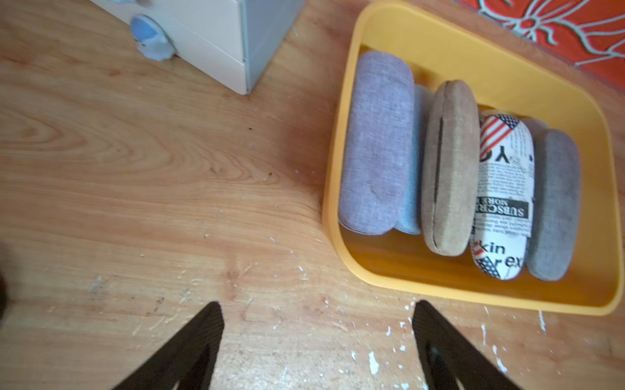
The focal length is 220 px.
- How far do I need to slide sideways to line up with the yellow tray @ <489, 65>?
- Right by 7.9 inches.
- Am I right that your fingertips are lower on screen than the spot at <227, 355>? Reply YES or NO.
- NO.
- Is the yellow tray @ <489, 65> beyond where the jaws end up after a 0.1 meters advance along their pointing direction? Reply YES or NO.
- YES.
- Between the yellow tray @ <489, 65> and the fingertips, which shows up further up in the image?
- The yellow tray @ <489, 65>.
